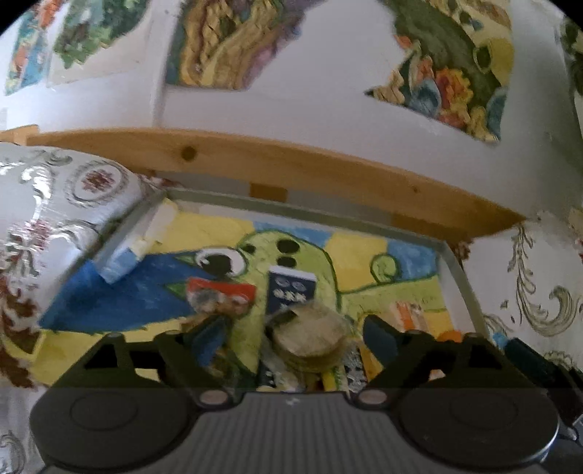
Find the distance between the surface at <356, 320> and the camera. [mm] 232 millimetres
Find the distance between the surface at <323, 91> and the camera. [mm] 321 millimetres
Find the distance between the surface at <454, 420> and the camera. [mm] 44 millimetres
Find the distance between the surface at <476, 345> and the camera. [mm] 78 millimetres
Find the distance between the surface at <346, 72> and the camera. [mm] 305 millimetres
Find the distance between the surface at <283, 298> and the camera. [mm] 230 millimetres
